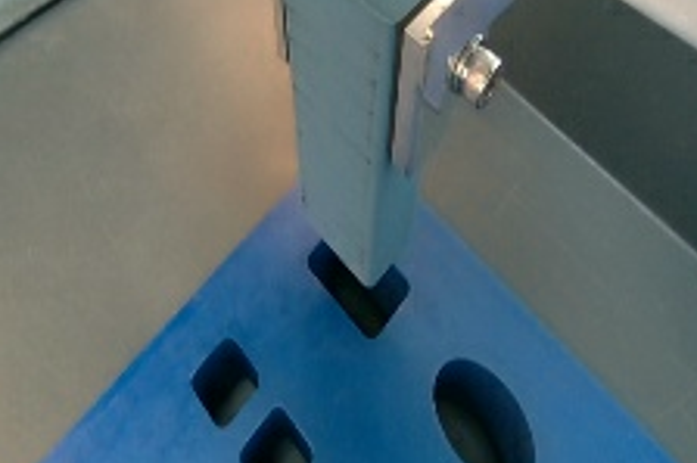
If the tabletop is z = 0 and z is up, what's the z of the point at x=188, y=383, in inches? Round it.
It's 2 inches up.
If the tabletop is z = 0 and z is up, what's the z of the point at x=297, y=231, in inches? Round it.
Its height is 2 inches.
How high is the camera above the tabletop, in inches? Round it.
The camera is at 10 inches.
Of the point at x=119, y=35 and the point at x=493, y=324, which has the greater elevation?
The point at x=493, y=324 is higher.
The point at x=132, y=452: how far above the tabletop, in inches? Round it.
It's 2 inches up.
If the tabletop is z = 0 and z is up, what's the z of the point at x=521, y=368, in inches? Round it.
It's 2 inches up.
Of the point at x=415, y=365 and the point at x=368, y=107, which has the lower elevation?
The point at x=415, y=365 is lower.
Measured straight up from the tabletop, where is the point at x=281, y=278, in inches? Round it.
Its height is 2 inches.
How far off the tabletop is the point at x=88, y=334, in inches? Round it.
It's 0 inches up.
